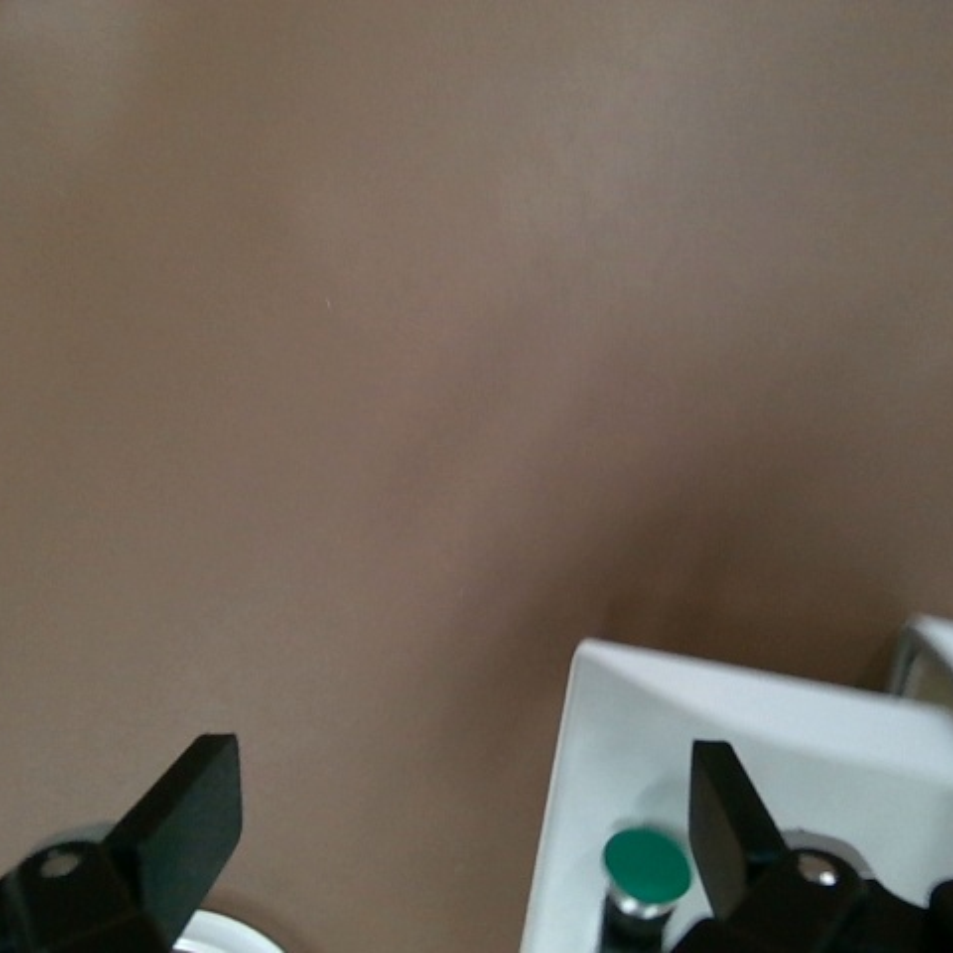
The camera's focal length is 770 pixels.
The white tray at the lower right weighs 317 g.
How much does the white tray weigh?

317 g

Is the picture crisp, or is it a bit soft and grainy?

A bit soft and grainy

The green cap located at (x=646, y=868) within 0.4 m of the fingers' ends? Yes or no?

Yes.

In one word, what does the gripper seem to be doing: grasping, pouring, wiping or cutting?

Grasping

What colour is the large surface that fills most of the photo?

Brown

